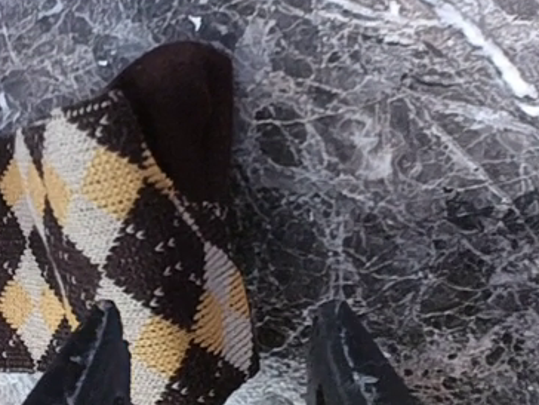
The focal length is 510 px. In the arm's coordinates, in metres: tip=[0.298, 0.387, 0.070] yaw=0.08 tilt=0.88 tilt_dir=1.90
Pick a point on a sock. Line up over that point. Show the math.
Sock: pixel (76, 209)
Going straight down, the gripper lands at: (283, 308)
Gap right in the image ≈ -0.035 m
Gap up in the image ≈ 0.023 m
Image right, in the arm's axes = (cos(yaw), sin(yaw)) = (cos(0.08), sin(0.08)) = (0.997, 0.080)
Image up, in the arm's axes = (-sin(yaw), cos(yaw)) = (-0.080, 0.997)
Move = gap right · image right + gap up · image up = -0.035 · (0.997, 0.080) + 0.023 · (-0.080, 0.997) = (-0.037, 0.020) m
New position = tip + move = (0.298, 0.387) + (-0.037, 0.020) = (0.261, 0.407) m
Length of the move = √((-0.037)² + 0.020²) = 0.042 m
Already lined up (within 0.02 m)? 0.042 ≥ 0.02, so no
